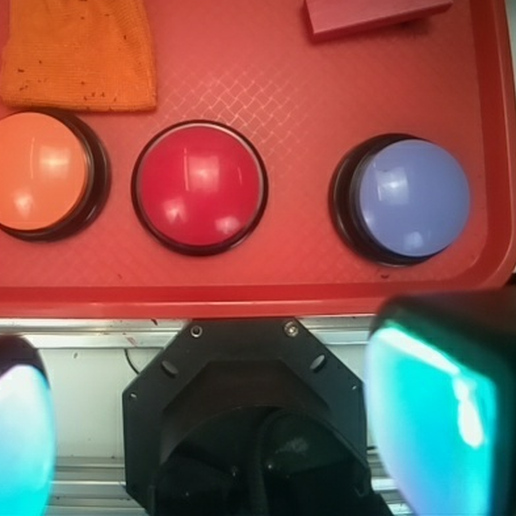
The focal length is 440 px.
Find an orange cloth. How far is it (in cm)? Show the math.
Location: (79, 32)
Opposite edges: (9, 26), (149, 26)
Size in the image = 149 - 9 = 140 px
Physical size ≈ 9.9 cm
Depth = focal length · physical size / size in the image = 440 · 9.9 / 140 = 31.1 cm
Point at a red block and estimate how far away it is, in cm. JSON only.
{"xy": [380, 3], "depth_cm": 28.4}
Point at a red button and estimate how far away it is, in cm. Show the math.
Location: (200, 184)
Opposite edges: (153, 140), (247, 234)
Size in the image = √((247 - 153)² + (234 - 140)²) = 133 px
Physical size ≈ 8.2 cm
Depth = focal length · physical size / size in the image = 440 · 8.2 / 133 = 27.1 cm
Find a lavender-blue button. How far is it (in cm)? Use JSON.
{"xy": [411, 197], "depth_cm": 26.0}
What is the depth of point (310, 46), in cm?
30.5
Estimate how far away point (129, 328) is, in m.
0.295
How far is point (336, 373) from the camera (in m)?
0.269
